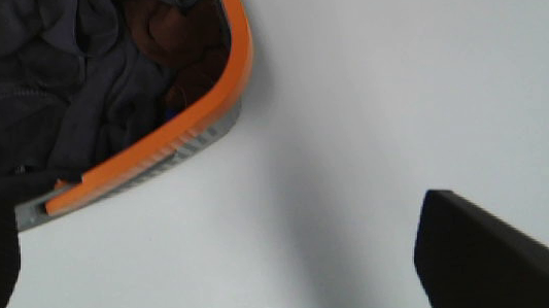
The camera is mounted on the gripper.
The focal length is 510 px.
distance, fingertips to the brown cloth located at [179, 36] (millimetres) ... 262
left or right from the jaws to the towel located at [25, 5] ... left
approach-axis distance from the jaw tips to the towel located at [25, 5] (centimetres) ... 28.9
